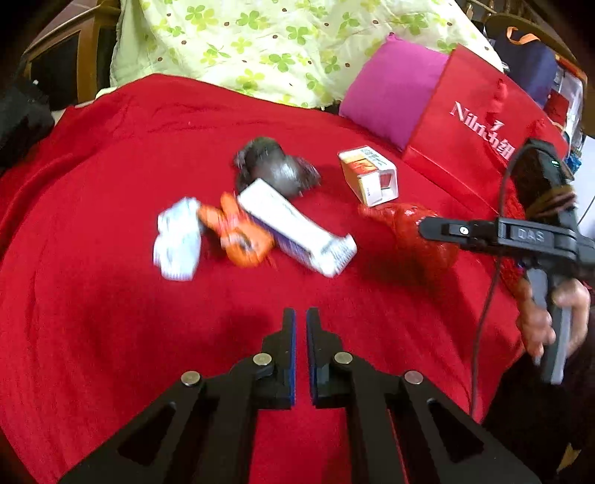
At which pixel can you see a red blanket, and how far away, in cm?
(112,186), 21.4 cm

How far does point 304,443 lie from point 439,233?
0.174 meters

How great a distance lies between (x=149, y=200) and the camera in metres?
0.213

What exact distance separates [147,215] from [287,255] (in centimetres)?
15.3

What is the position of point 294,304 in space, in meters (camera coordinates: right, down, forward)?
(-0.002, 0.038, 0.173)

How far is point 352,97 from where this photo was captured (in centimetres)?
56.6

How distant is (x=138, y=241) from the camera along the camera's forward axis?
176 mm

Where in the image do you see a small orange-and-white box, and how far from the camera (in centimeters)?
(368,175), 22.6 centimeters

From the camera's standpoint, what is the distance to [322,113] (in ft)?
2.000

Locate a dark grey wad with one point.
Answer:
(275, 168)

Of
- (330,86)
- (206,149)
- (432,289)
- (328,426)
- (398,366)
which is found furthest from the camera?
(330,86)

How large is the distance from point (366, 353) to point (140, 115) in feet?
1.810

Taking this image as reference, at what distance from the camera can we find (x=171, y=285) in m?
0.160

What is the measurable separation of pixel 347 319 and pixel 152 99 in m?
0.561

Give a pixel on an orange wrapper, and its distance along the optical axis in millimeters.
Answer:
(234, 235), 182 millimeters

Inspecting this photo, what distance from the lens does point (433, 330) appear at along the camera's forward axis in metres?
0.180

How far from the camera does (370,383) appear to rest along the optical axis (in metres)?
0.061

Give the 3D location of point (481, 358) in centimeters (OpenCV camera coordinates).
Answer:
(20.2, 11.3, 17.0)

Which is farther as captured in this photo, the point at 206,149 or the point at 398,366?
the point at 206,149

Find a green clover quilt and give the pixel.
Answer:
(279, 45)

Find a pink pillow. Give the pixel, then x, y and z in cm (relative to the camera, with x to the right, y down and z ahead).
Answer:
(391, 89), at (24.9, -43.7, 45.0)

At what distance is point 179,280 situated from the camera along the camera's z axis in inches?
6.45

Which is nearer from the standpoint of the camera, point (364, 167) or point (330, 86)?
point (364, 167)
